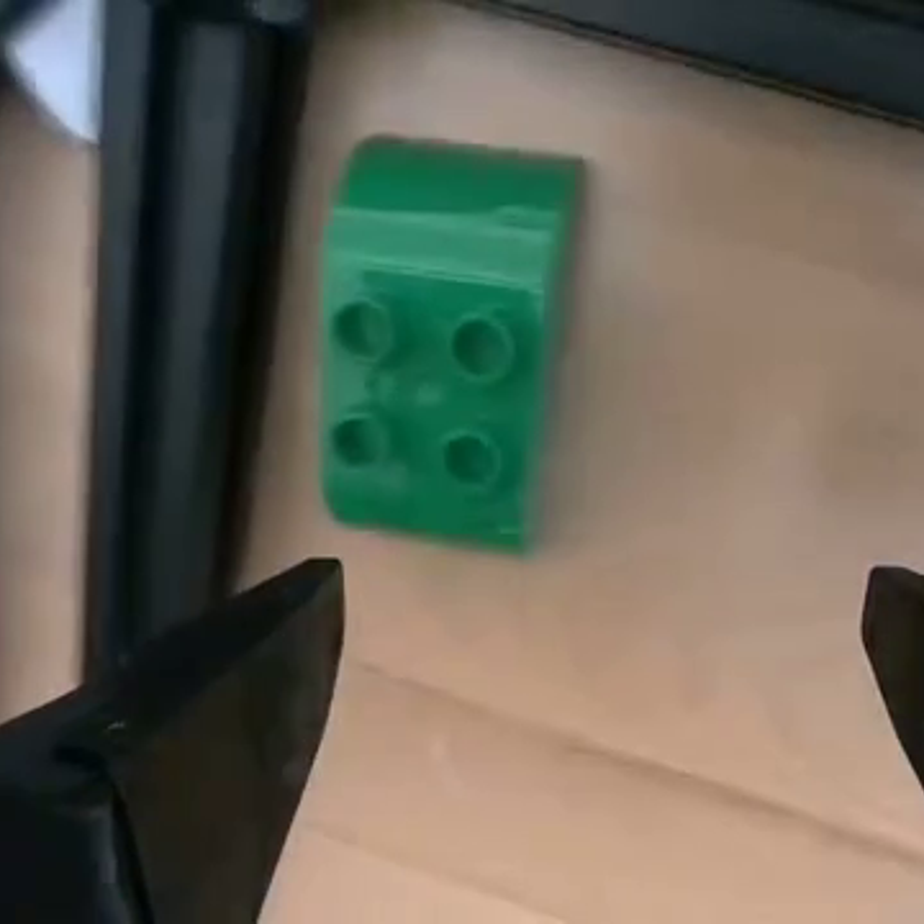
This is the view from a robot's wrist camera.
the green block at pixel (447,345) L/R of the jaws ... left
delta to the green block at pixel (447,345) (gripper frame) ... left: 2.2 cm, then up: 3.3 cm, then forward: 1.5 cm
